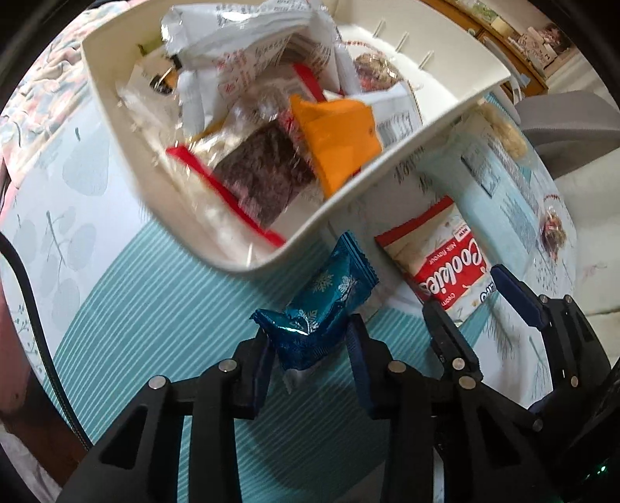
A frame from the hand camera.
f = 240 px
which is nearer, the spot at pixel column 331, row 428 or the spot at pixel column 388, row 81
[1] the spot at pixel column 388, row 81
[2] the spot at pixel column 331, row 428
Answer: 2
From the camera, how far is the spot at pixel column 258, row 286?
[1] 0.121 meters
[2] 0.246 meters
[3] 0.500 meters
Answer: 1
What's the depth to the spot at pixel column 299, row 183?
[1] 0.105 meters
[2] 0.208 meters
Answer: 1
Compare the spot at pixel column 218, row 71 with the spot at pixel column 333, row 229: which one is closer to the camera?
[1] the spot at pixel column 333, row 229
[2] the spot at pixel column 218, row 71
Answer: 2
